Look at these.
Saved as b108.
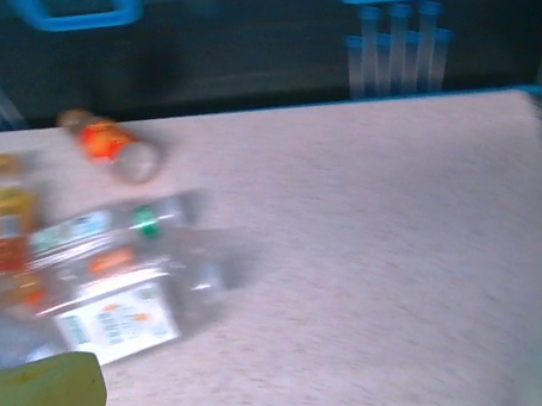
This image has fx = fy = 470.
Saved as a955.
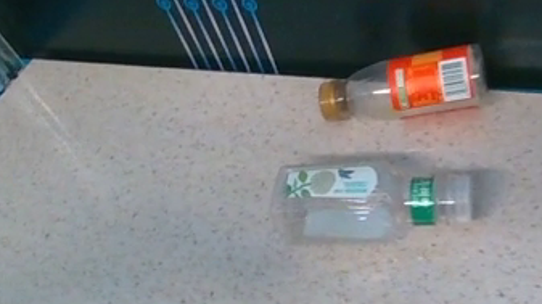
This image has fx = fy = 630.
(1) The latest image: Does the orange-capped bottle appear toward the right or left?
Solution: right
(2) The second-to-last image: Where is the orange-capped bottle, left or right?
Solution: left
